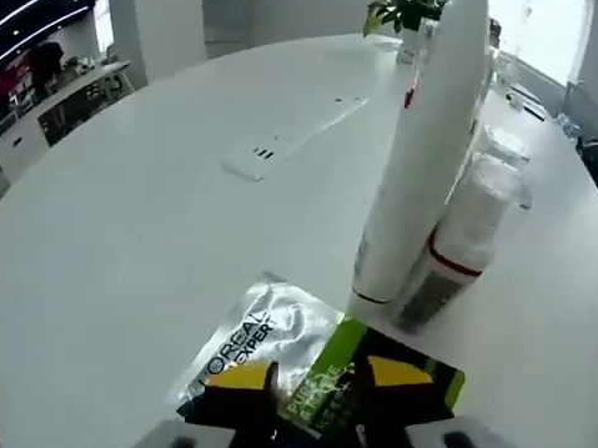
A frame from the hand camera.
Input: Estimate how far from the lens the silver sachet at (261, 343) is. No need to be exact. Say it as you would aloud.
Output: one hundred fifty-two millimetres
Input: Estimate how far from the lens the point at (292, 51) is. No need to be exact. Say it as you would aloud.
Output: seven hundred forty-one millimetres
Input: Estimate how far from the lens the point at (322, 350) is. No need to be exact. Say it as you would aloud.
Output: one hundred forty-eight millimetres
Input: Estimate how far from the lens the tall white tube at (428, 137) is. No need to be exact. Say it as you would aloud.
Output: sixty-three millimetres
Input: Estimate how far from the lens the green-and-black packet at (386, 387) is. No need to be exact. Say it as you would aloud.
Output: seventy-nine millimetres
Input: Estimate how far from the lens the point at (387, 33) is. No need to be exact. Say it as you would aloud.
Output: one thousand six hundred thirty-five millimetres
